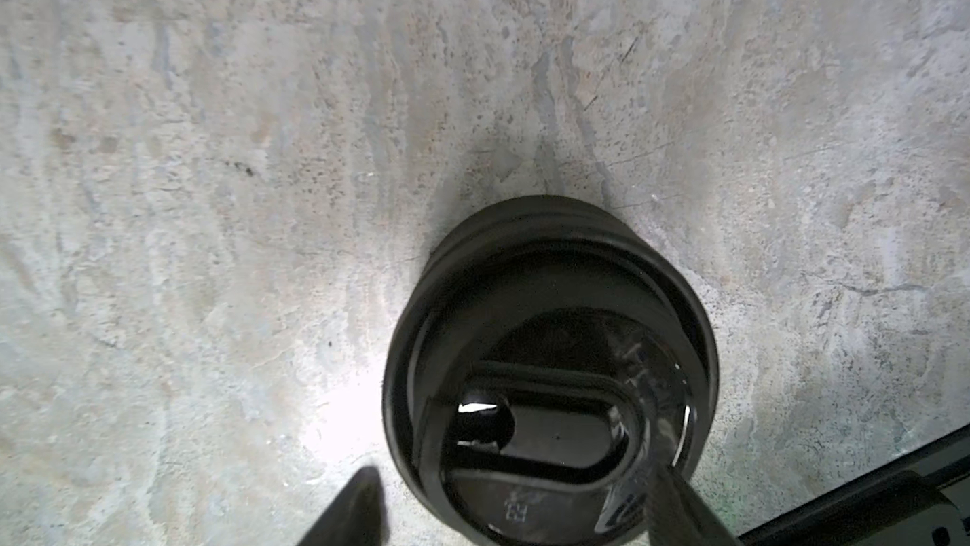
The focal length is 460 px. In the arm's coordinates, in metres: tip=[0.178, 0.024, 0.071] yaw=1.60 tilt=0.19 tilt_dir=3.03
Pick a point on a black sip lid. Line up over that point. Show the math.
Black sip lid: pixel (552, 382)
Spot straight below the gripper: (507, 449)
Error right in the image ≈ 0.009 m
Error up in the image ≈ 0.016 m
Image right, in the arm's axes = (cos(yaw), sin(yaw)) = (cos(1.60), sin(1.60)) = (-0.029, 1.000)
Image up, in the arm's axes = (-sin(yaw), cos(yaw)) = (-1.000, -0.029)
Move = error right × image right + error up × image up = 0.009 × (-0.029, 1.000) + 0.016 × (-1.000, -0.029) = (-0.016, 0.009) m
Goal = tip + move = (0.178, 0.024) + (-0.016, 0.009) = (0.162, 0.033) m
Distance to move = √((-0.016)² + 0.009²) = 0.018 m
Lined up before the move (within 0.02 m)? 0.018 < 0.02, so yes
